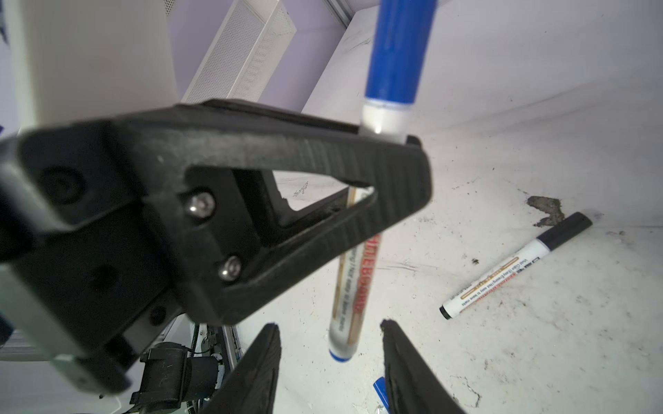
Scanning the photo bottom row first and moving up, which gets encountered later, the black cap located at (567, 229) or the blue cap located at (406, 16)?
the blue cap
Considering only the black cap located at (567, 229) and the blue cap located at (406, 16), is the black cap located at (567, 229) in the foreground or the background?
the background
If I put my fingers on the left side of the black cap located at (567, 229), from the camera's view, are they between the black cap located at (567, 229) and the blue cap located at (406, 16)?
yes
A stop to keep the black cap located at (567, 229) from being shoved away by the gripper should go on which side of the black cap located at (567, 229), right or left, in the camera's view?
right
